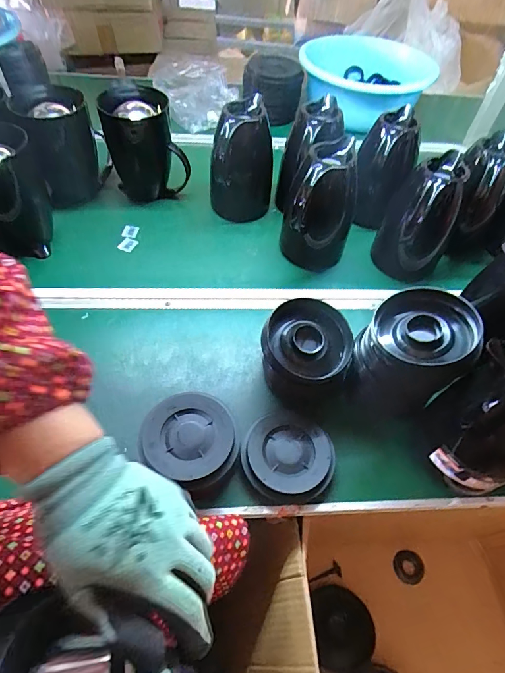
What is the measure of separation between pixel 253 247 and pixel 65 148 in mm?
404

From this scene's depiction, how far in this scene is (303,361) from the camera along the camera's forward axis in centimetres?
53.7

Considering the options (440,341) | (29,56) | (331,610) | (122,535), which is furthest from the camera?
(29,56)

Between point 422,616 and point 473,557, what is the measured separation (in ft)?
0.51

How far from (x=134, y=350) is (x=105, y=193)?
0.42 m

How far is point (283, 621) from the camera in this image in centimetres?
47.7

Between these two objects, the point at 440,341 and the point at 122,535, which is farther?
the point at 440,341

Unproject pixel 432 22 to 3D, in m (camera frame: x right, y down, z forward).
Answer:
(0.706, -1.230, 1.512)

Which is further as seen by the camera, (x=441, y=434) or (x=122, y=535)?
(x=441, y=434)

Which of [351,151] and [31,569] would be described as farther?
[351,151]

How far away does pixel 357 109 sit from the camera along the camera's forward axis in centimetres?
97.1

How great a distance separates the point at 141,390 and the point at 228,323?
0.583 ft

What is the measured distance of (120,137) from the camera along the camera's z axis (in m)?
0.78

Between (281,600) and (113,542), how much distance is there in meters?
0.35

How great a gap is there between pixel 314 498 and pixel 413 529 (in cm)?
41.7

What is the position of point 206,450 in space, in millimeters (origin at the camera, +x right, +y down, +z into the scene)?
(-56, 138, 467)

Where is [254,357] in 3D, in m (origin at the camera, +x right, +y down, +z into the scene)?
(0.004, 0.033, 0.617)

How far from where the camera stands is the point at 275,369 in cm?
54.8

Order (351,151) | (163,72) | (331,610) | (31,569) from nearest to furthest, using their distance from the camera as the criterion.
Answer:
(31,569), (351,151), (331,610), (163,72)

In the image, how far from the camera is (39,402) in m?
0.25

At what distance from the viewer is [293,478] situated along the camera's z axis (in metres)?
0.49

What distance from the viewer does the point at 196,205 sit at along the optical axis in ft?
2.75

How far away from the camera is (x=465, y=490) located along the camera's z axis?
507 millimetres
